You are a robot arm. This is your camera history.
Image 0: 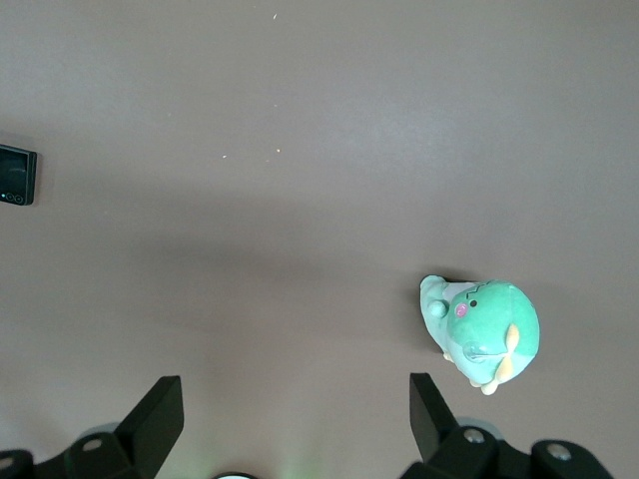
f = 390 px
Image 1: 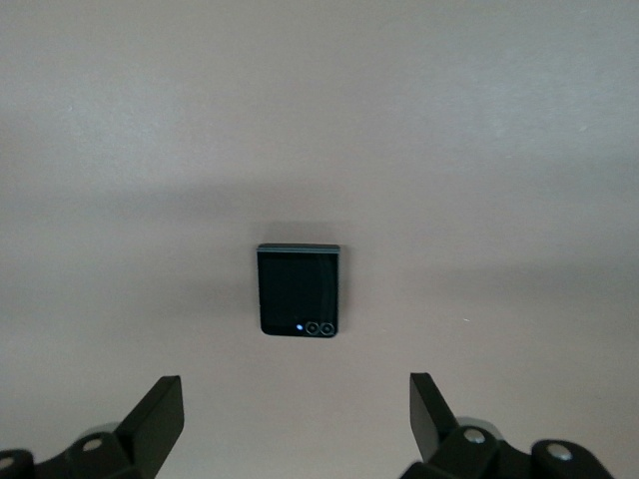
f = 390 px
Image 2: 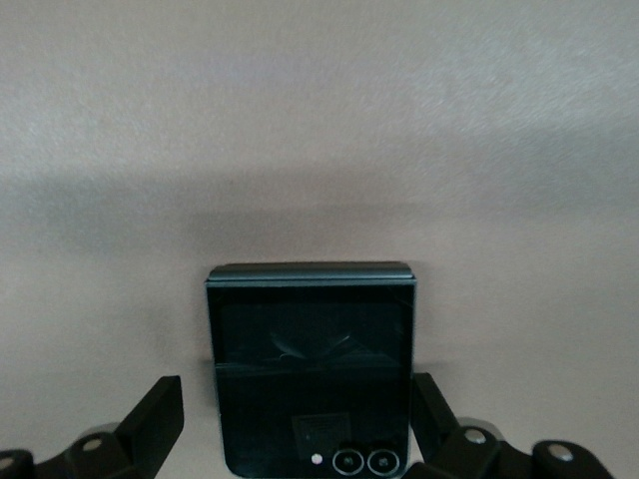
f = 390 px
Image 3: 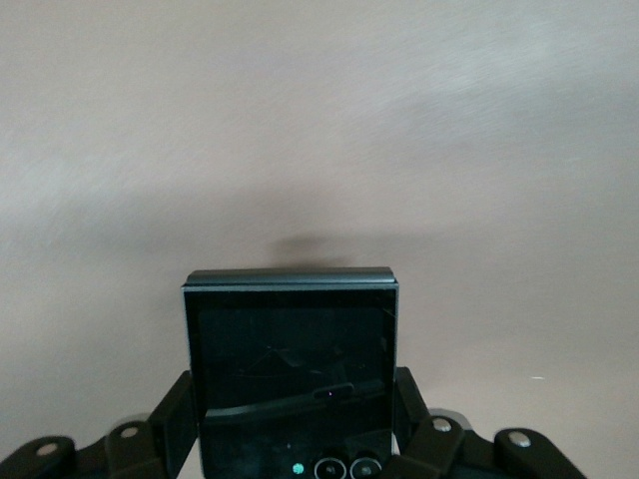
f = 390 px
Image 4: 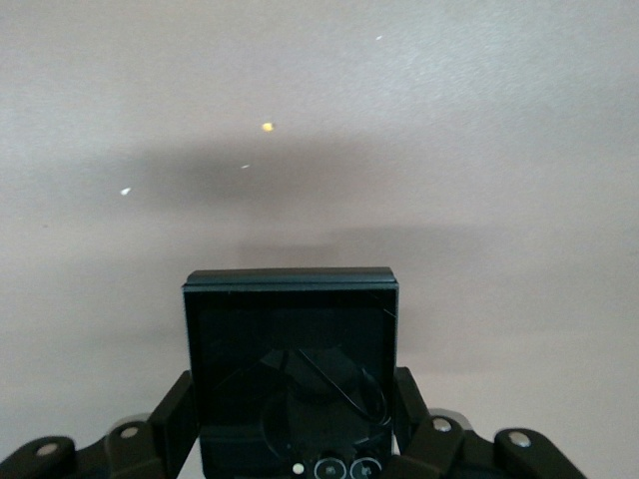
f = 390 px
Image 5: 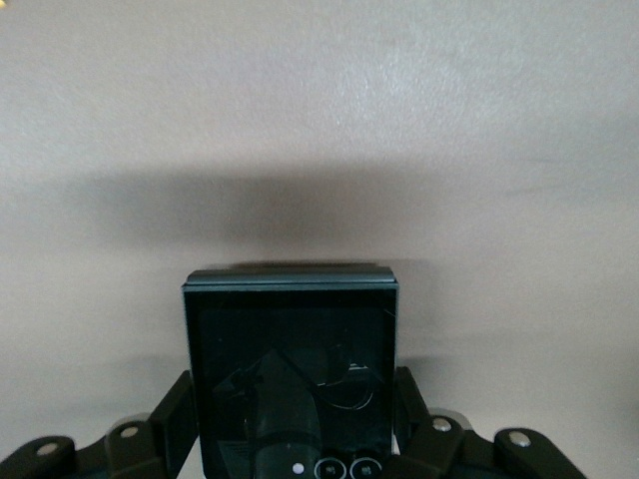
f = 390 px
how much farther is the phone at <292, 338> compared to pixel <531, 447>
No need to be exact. 0.03 metres
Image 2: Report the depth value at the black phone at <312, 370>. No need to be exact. 0.13 metres
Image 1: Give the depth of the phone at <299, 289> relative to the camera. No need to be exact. 0.33 metres
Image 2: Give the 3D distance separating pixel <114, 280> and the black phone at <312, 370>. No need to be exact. 0.08 metres
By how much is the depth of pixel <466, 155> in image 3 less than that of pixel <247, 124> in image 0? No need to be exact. 0.38 metres
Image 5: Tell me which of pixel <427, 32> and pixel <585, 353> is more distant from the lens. Pixel <585, 353>
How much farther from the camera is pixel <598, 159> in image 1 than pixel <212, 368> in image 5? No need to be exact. 0.17 metres
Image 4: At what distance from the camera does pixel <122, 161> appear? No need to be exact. 0.19 metres
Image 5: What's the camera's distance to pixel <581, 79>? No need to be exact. 0.13 metres
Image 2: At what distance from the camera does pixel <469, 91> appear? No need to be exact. 0.13 metres
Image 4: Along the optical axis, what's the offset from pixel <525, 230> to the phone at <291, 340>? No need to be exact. -0.06 metres
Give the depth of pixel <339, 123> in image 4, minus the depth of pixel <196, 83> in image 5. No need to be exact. 0.04 metres
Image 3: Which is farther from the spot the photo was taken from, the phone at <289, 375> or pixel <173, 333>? Pixel <173, 333>
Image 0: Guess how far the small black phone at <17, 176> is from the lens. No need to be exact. 0.57 metres
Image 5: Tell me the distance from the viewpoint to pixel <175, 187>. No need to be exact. 0.14 metres
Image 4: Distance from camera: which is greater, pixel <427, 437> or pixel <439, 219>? Pixel <439, 219>
